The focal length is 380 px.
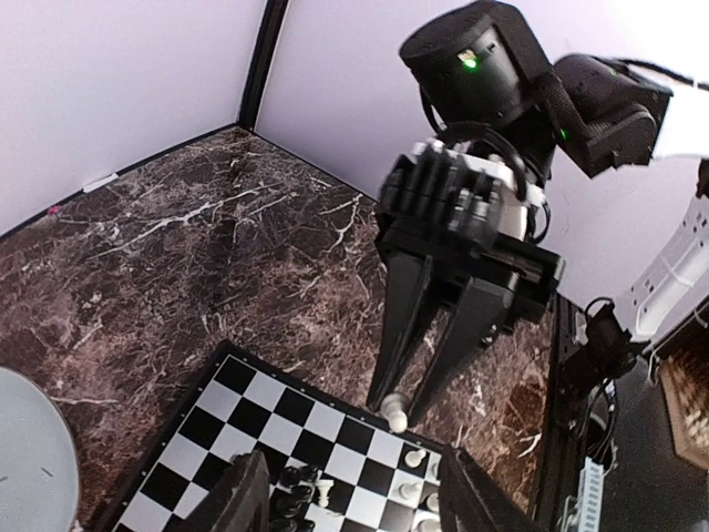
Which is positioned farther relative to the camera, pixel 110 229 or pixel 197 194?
pixel 197 194

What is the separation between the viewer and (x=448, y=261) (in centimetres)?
17.6

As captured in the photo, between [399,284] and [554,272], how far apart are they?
0.077 metres

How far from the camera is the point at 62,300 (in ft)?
1.101

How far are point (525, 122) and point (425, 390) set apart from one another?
0.168 metres

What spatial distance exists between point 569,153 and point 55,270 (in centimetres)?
50.7

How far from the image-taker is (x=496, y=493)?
0.064 m

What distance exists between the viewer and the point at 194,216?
495 millimetres

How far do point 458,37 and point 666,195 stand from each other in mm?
598

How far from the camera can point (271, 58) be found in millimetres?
691

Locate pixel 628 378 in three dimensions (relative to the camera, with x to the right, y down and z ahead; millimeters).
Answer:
(529, 206, 553)

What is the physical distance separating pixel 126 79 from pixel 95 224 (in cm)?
21.9

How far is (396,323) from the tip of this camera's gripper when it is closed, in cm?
9.8

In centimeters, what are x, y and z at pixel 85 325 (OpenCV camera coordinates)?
(-27.0, 6.0, 33.0)

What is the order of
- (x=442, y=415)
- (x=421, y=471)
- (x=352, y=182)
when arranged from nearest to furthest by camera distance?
(x=421, y=471) → (x=442, y=415) → (x=352, y=182)

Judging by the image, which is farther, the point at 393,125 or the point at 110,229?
the point at 393,125

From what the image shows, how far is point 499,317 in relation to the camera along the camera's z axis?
16.4 centimetres

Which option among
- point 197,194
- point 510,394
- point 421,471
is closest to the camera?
point 421,471

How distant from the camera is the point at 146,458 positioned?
0.256 meters

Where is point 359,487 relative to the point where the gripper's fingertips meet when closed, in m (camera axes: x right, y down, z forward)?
(0.010, 0.140, 0.207)

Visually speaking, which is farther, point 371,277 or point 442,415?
point 371,277

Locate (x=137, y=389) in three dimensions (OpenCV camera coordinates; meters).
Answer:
(-0.195, 0.114, 0.310)

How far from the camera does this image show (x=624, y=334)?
38.4cm

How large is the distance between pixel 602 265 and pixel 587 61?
539 mm

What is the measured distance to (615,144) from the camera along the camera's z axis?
173mm

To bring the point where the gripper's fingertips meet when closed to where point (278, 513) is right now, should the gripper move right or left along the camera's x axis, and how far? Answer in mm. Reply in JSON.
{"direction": "left", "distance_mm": 56}

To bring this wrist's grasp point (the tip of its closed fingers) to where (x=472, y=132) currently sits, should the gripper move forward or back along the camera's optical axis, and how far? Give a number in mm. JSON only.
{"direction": "forward", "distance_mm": 91}
